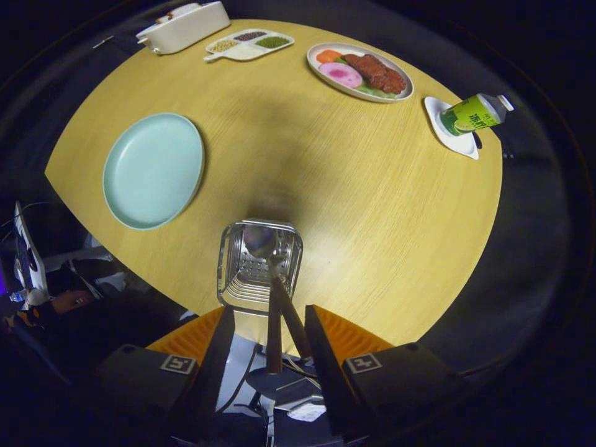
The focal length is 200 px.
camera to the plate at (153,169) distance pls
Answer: Estimated at 26.5 centimetres.
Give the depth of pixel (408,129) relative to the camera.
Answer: Estimated at 27.8 centimetres.
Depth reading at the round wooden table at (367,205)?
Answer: It's 28.7 centimetres away.
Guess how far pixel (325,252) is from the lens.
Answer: Looks like 29.4 centimetres.
